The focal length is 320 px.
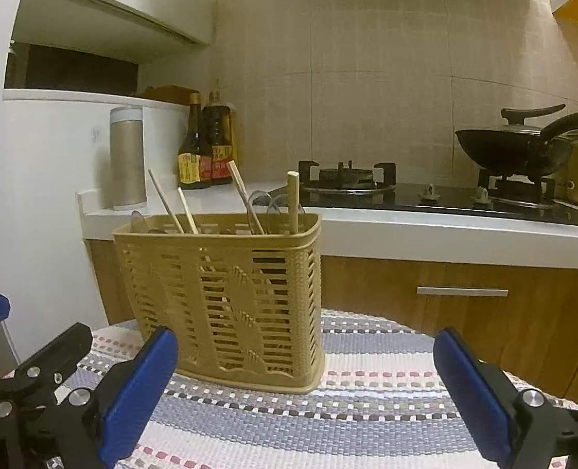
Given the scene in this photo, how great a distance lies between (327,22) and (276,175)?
55.0 cm

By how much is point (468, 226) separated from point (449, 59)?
2.397 feet

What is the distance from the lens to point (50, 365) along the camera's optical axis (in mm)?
103

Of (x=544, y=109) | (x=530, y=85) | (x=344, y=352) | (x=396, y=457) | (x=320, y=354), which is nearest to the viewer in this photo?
(x=396, y=457)

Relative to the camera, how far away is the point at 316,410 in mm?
231

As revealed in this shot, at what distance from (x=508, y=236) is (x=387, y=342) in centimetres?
22.7

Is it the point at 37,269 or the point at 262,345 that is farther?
the point at 37,269

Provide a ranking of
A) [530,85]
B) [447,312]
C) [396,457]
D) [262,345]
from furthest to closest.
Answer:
[530,85] > [447,312] > [262,345] > [396,457]

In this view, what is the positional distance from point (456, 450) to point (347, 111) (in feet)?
3.06

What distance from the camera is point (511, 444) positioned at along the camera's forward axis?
1.87 inches

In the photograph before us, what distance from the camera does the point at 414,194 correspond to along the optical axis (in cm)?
61.1

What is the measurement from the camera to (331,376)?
10.68 inches

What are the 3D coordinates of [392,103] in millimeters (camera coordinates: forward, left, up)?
(880, -313, 408)

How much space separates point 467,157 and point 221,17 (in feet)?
3.21

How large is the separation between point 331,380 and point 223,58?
106.9cm

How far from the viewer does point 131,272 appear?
0.868 ft

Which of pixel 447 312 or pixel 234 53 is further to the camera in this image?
pixel 234 53

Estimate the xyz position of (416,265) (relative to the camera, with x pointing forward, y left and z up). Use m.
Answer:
(0.407, -0.173, -0.042)

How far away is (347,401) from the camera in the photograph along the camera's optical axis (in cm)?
23.7

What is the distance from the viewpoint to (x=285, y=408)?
0.775 feet

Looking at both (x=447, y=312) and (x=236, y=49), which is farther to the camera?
(x=236, y=49)

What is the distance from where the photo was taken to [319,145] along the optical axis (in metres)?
0.97

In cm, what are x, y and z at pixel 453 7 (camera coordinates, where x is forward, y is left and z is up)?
(73.3, -51.9, 75.2)
